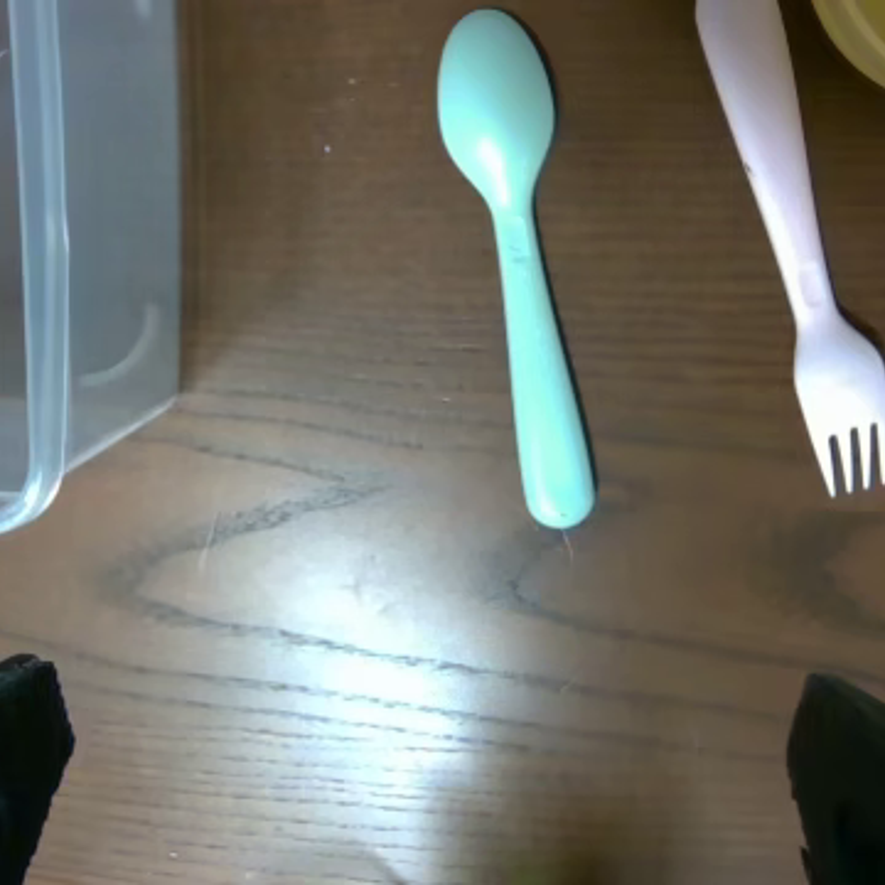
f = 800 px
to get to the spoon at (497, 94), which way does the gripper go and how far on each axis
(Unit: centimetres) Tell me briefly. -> Move 2.3 cm to the right, 6.6 cm up and 18.2 cm forward.
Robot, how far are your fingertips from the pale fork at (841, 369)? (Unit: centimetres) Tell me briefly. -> roughly 19.7 cm
